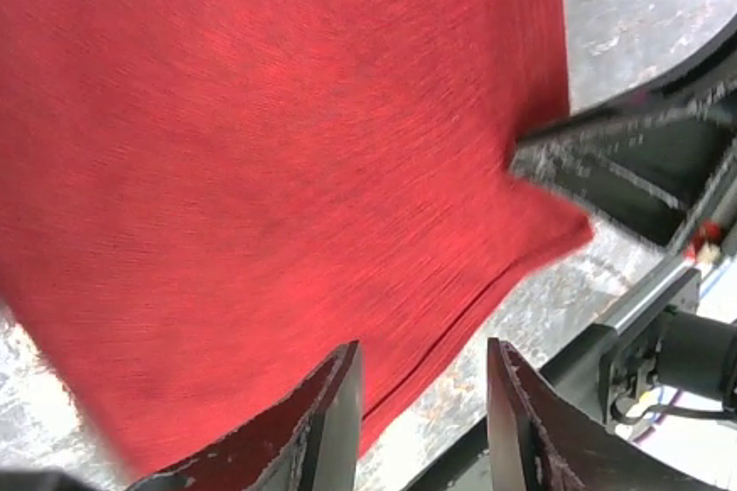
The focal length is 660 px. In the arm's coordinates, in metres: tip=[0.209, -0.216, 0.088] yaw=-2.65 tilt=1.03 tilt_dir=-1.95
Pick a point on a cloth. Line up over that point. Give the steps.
Cloth: at (211, 105)
Going straight down, the gripper lands at: (215, 288)
Error right in the image ≈ 0.003 m
Error up in the image ≈ 0.053 m
Image right, in the arm's axes = (cos(yaw), sin(yaw)) = (cos(-2.65), sin(-2.65)) = (-0.882, -0.472)
Image up, in the arm's axes = (-sin(yaw), cos(yaw)) = (0.472, -0.882)
Move = error right × image right + error up × image up = 0.003 × (-0.882, -0.472) + 0.053 × (0.472, -0.882) = (0.022, -0.048) m
Target = tip + move = (0.209, -0.216) + (0.022, -0.048) = (0.231, -0.264) m
Length of the move = √(0.022² + (-0.048)²) = 0.053 m
Lined up already (within 0.02 m)? 0.053 ≥ 0.02, so no
